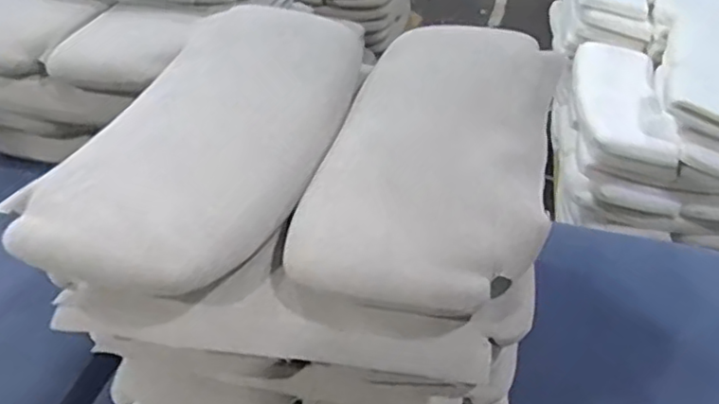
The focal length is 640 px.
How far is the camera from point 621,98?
1.620 metres

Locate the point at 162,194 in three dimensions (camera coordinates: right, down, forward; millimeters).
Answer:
(-178, -8, 614)

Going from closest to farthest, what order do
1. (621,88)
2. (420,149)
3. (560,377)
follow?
(420,149) < (560,377) < (621,88)

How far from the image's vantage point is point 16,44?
3.117 feet

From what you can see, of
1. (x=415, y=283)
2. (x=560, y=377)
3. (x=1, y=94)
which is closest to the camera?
(x=415, y=283)

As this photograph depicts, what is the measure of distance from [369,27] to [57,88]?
5.415 feet

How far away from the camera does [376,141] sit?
65.7cm

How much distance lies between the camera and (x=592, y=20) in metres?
1.695

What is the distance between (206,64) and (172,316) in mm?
309

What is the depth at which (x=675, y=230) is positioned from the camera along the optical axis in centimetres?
147.0

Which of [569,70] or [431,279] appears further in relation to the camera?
[569,70]

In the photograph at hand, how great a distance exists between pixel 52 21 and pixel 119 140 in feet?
1.479

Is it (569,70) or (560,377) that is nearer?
(560,377)

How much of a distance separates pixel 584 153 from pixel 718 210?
338 mm

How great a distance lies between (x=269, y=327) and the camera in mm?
581

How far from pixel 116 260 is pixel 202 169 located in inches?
5.19

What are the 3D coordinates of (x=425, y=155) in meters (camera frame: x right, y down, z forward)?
(0.065, -0.045, 0.615)

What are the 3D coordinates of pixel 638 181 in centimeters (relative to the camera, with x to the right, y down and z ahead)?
(65.4, -4.8, 142.9)

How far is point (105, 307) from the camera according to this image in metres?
0.581

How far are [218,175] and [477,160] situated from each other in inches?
10.00

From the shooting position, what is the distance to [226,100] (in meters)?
0.714

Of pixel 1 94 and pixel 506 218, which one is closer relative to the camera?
pixel 506 218

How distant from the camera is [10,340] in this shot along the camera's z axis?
84.5 centimetres
